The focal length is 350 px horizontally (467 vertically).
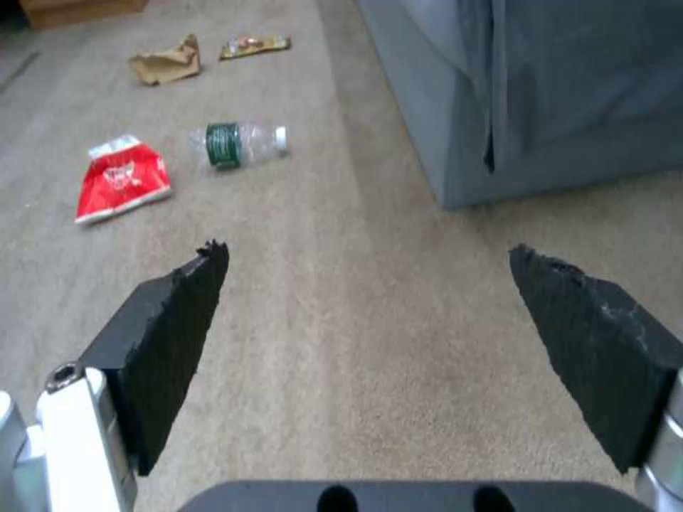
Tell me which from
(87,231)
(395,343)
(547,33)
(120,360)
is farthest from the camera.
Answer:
(87,231)

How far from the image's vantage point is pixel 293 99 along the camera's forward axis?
0.81 m

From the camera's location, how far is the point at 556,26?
1.121 ft

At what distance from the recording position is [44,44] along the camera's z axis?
4.086ft

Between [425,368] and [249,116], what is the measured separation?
601mm

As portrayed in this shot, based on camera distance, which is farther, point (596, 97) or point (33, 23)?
point (33, 23)

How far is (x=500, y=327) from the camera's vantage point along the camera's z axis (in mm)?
427

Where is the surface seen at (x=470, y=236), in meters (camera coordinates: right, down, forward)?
(0.191, -0.024, 0.515)

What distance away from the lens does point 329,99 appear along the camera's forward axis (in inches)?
31.48

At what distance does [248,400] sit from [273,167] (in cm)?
36.9

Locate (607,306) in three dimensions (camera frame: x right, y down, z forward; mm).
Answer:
(65, 9, 85)

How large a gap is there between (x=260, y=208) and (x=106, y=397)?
1.826 feet

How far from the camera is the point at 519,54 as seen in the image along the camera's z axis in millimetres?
347

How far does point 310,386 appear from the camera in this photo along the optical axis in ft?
1.34

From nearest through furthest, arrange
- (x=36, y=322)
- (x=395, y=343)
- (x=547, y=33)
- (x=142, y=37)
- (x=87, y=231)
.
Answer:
1. (x=547, y=33)
2. (x=395, y=343)
3. (x=36, y=322)
4. (x=87, y=231)
5. (x=142, y=37)

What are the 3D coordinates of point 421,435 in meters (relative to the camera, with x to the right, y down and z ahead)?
(0.084, 0.141, 0.366)

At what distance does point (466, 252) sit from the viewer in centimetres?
50.1

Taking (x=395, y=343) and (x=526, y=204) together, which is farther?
(x=526, y=204)

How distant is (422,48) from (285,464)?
46.8cm

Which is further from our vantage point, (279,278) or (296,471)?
(279,278)

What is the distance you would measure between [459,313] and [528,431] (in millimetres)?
126

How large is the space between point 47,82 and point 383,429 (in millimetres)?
1261

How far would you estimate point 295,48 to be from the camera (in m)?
0.99
